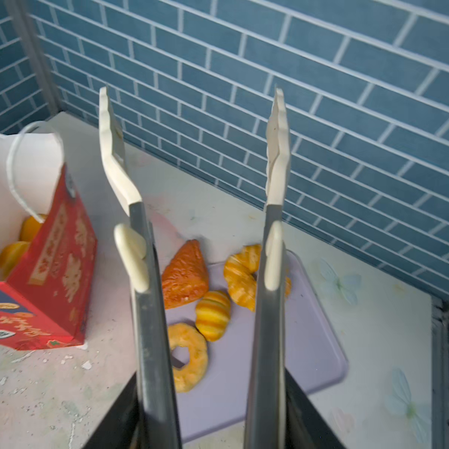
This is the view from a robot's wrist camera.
Query: Seen from the wrist camera, if the arm fetches the croissant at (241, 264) and brings it back to the gripper's starting point, is the trip out a move to the left?
Result: no
Query: If horizontal pixel positions are counted from the image's right edge, is the croissant's value smaller or larger than the gripper's?
Result: smaller
